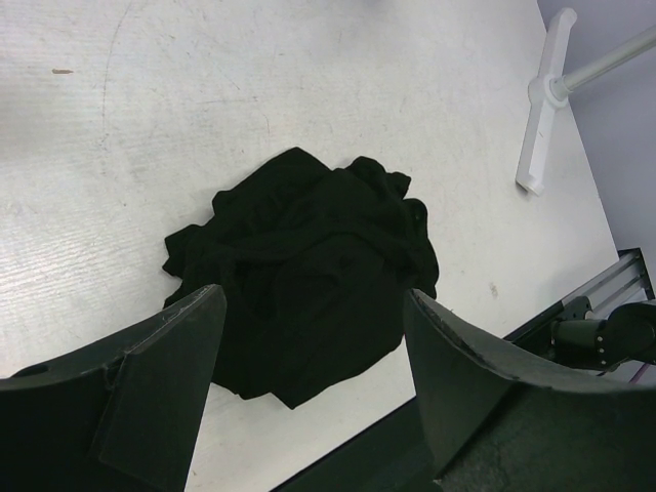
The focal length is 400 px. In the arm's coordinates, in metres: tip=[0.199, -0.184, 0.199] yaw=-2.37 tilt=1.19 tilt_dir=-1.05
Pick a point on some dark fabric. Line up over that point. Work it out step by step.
Dark fabric: pixel (313, 248)
Where the gripper would land: (193, 319)
Error right in the picture ≈ 0.064 m
Error up in the picture ≈ 0.050 m
Picture right, in the arm's axes = (cos(yaw), sin(yaw)) = (cos(-2.37), sin(-2.37)) = (-0.717, -0.697)
Picture up, in the arm's axes = (-sin(yaw), cos(yaw)) = (0.697, -0.717)
Move = error right · picture right + error up · picture up = 0.064 · (-0.717, -0.697) + 0.050 · (0.697, -0.717) = (-0.011, -0.080) m
Goal = tip + move = (0.199, -0.184) + (-0.011, -0.080) = (0.188, -0.264) m
Distance to move = √((-0.011)² + (-0.080)²) = 0.081 m
Lined up before moving (within 0.02 m)? 0.081 ≥ 0.02, so no
